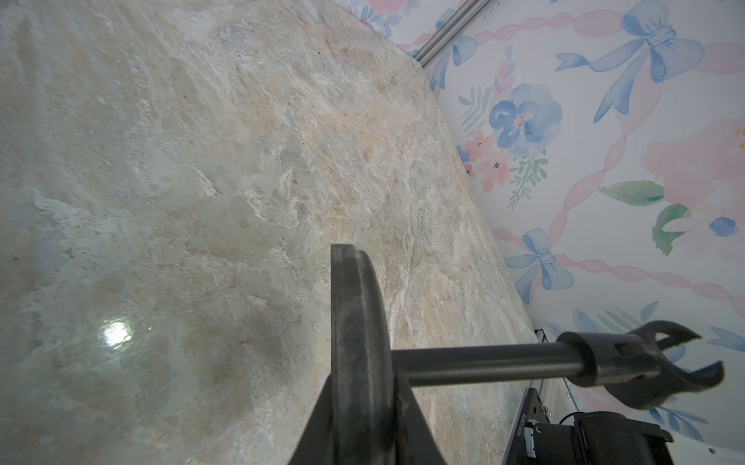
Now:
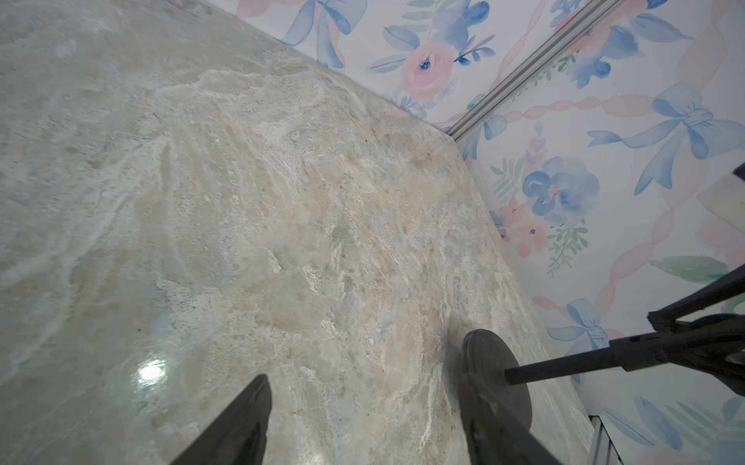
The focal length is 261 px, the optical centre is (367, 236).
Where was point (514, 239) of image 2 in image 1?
[478, 174]
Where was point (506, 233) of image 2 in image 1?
[472, 168]
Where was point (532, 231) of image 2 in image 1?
[496, 165]
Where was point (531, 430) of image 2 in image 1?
[486, 343]
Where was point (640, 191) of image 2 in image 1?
[599, 118]
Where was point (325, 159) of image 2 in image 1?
[268, 68]
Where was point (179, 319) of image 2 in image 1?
[76, 246]
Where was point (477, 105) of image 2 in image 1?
[446, 23]
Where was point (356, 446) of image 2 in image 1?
[315, 368]
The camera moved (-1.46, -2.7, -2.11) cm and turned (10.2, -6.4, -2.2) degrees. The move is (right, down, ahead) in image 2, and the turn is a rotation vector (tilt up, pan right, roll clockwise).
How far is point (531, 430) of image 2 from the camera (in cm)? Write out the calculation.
Match in image 1: (486, 343)
Lens distortion: small, but non-square pixels can throw off triangulation
Depth ~ 37.8 cm
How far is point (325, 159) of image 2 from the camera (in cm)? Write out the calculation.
Match in image 1: (268, 68)
Lens distortion: small, but non-square pixels can throw off triangulation
Depth ~ 34.8 cm
